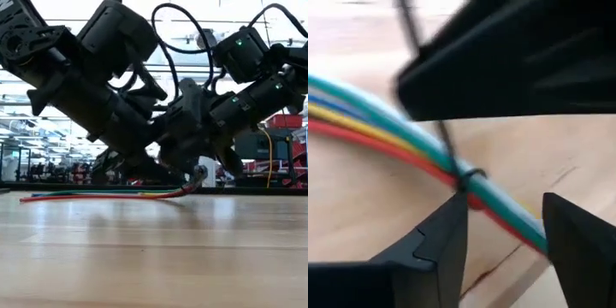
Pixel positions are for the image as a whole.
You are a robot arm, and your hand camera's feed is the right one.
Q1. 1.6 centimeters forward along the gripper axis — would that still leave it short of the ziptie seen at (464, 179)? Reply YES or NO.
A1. YES.

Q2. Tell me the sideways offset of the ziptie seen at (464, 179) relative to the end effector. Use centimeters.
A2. Left: 2.0 centimeters.

